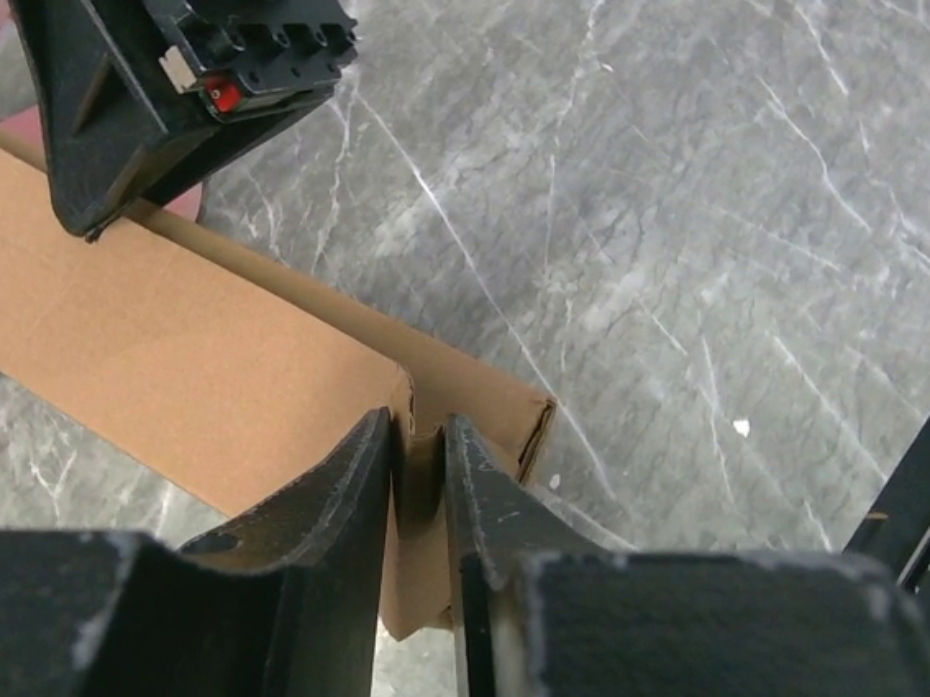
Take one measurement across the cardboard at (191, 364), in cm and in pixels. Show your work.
True size ≈ 7.2 cm
Edge pixels: (142, 462), (249, 249)
Apparent size = √((249 - 142)² + (462 - 249)²) = 238 px
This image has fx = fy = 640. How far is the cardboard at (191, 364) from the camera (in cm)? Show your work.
Depth = focal length × true size / apparent size = 640 × 7.2 / 238 = 19.4 cm
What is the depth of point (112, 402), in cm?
19.5
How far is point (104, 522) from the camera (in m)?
0.371
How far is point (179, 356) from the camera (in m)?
0.192
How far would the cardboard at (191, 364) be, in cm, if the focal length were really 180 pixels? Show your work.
Depth = focal length × true size / apparent size = 180 × 7.2 / 238 = 5.4 cm
